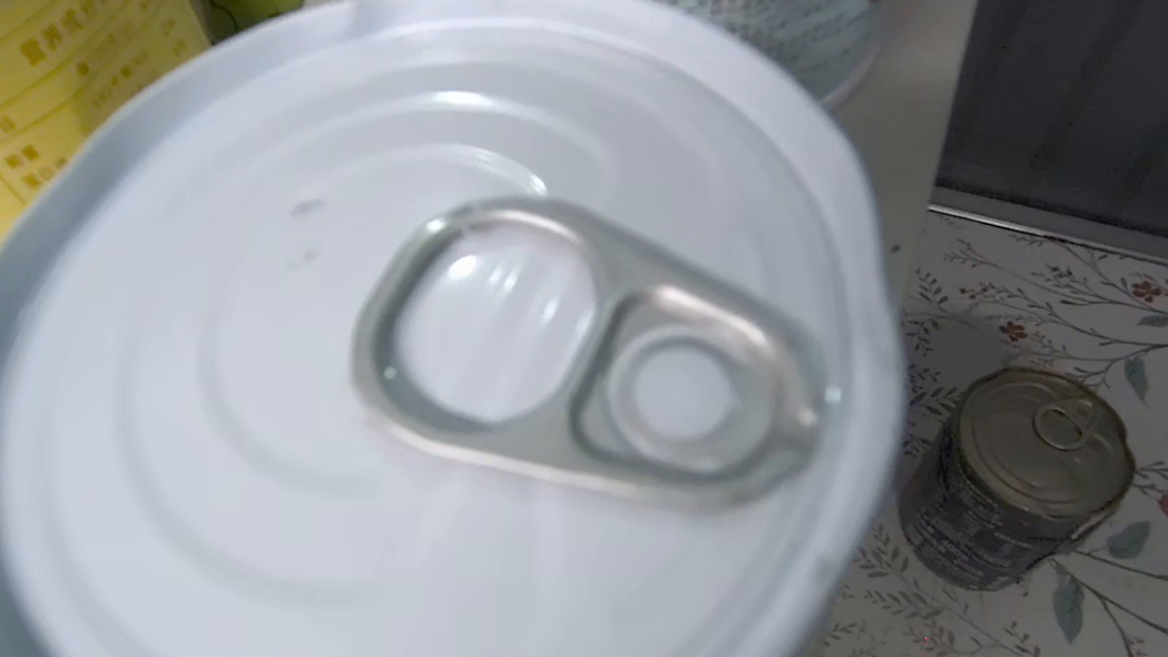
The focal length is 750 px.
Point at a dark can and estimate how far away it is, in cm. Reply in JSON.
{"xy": [1011, 479], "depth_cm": 34.6}
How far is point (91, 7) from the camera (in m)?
0.108
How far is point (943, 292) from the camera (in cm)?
52.1
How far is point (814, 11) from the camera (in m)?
0.126
